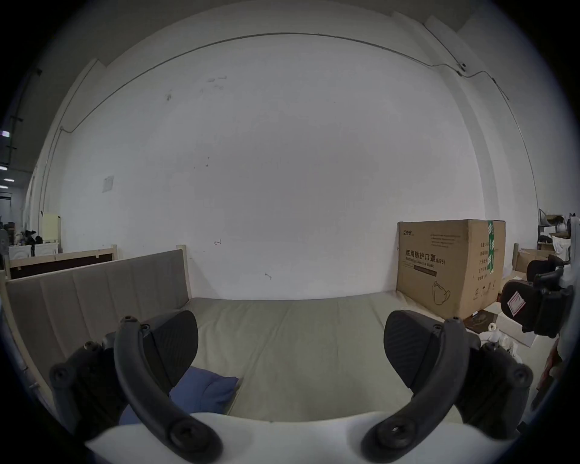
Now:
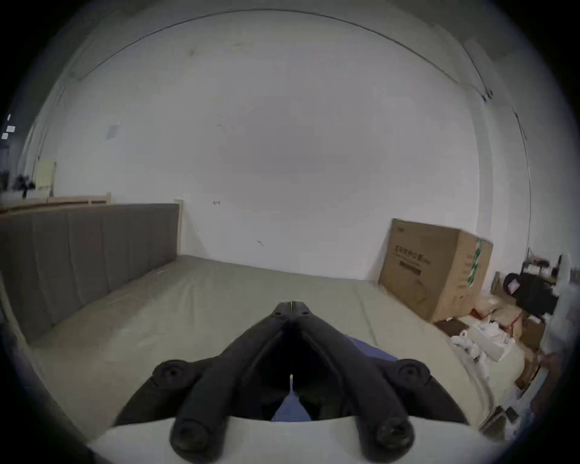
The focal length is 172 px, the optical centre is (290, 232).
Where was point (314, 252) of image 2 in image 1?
[324, 274]
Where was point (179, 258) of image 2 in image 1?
[191, 301]
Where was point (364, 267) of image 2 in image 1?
[378, 279]
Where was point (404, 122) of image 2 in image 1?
[388, 120]
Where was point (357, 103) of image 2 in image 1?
[336, 113]
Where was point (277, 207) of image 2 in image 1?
[278, 236]
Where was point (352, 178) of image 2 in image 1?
[347, 191]
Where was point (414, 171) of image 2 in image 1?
[409, 167]
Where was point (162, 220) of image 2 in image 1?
[167, 266]
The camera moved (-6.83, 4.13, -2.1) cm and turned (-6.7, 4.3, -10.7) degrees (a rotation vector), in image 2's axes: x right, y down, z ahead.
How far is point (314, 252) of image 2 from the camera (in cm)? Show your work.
In image 1: (324, 274)
Lens distortion: small
Corrected for the turn = (324, 274) rotated by (6.7, -4.3, 10.7) degrees = (304, 257)
Disparity in x = 304 - 314 = -10 px
Pixels from centre = 304 - 290 = 14 px
Depth = (focal length · move right - pixels from centre · move ahead) / disparity = (172 · (-6.83) - 14 · (-2.1)) / (-10) = (-1174.76 - (-29.4)) / (-10) = -1145.36 / (-10) = 114.5 cm
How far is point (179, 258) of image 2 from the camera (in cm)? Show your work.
In image 1: (191, 301)
Lens distortion: too large to triangulate
Estimated depth ≈ 99.7 cm
